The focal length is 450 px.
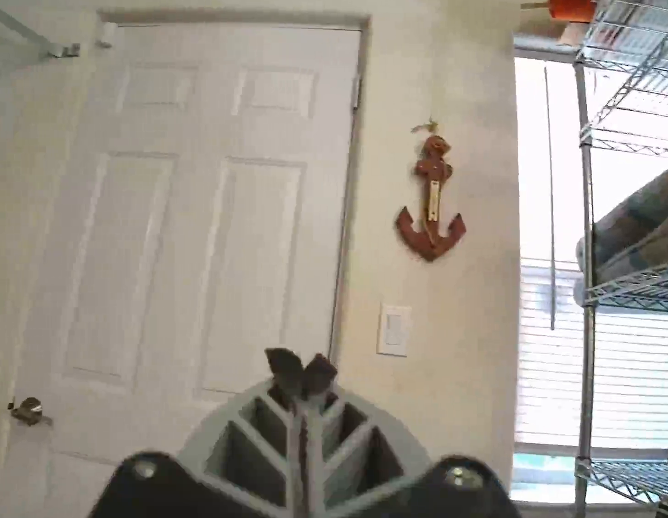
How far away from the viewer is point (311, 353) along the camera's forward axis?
1062mm

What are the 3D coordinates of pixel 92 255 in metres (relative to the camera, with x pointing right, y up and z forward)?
(-0.646, 0.011, 1.140)

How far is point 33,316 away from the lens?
1.106m

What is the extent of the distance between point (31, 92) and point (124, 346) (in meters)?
0.848

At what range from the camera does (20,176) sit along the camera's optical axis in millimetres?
1166

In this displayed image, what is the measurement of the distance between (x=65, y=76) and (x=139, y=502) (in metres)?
1.527

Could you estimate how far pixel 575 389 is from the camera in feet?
3.436

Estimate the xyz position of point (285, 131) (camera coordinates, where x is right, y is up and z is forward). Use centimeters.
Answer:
(-12.7, 34.8, 119.7)

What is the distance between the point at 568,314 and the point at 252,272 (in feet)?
2.573

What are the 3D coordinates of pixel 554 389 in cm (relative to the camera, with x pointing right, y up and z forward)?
(53.1, -31.0, 104.8)

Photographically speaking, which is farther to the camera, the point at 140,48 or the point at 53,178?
the point at 140,48

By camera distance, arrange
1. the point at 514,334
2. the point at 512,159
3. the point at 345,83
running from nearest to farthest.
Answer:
the point at 514,334, the point at 512,159, the point at 345,83

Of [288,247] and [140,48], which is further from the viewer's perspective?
[140,48]

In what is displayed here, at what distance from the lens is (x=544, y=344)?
42.12 inches

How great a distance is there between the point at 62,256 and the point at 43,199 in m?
0.175

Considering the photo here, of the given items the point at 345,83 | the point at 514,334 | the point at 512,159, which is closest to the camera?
the point at 514,334

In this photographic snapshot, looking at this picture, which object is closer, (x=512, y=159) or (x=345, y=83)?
(x=512, y=159)

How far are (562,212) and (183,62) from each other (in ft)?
3.725

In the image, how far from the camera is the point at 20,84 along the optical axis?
1.232 m

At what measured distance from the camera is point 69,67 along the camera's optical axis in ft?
4.081

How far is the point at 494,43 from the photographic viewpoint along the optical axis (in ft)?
3.975

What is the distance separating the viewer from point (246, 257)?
1.124 m

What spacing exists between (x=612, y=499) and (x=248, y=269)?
100.3 cm
